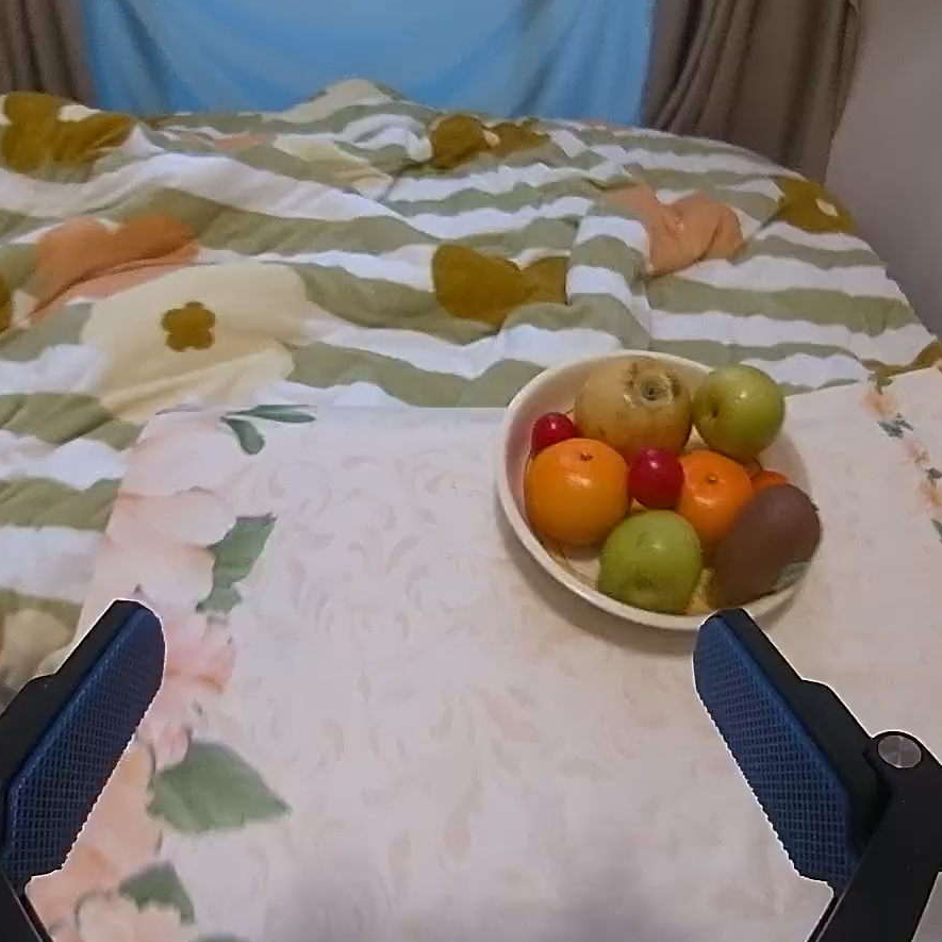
If the camera had to dodge the green apple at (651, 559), which way should it dodge, right or left?
=> Left
Suppose a toy car drives from the green apple straight to the photo's right side. Does it have to cross the middle of the photo?
=> No
